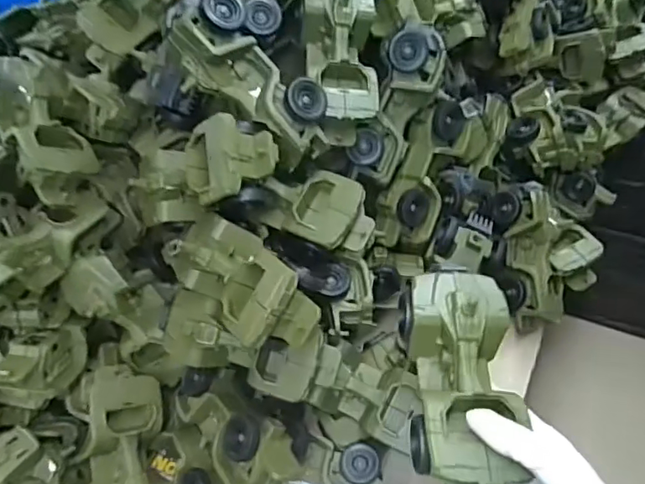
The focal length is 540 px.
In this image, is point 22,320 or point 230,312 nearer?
point 230,312

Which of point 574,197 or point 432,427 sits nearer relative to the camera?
point 432,427

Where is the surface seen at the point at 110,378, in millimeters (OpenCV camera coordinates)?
(-235, 153, 597)

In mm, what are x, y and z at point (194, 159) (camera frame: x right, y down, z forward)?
(-125, -79, 533)

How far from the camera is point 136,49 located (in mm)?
639

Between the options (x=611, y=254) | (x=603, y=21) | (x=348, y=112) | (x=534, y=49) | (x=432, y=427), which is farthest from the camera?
(x=611, y=254)

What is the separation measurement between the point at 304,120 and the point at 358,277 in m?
0.18

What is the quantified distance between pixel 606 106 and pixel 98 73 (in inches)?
30.78

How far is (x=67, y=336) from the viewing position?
2.057 ft

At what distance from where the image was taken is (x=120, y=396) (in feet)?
1.94

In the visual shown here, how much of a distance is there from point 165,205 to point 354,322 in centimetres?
23.8

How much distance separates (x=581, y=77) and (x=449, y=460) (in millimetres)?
708

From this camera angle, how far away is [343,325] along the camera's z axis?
598 millimetres

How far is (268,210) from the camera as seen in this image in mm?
612

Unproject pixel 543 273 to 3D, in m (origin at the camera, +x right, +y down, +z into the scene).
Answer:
(0.284, 0.042, 0.680)

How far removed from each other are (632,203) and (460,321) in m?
0.94

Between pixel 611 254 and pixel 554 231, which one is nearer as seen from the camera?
pixel 554 231

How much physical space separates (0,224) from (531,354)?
0.68 meters

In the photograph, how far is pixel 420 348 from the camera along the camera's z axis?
438 millimetres

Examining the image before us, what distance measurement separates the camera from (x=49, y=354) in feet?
1.96

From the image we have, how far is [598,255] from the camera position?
715mm

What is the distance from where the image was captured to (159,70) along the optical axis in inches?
22.99

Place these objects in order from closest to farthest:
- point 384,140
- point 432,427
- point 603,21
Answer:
point 432,427
point 384,140
point 603,21
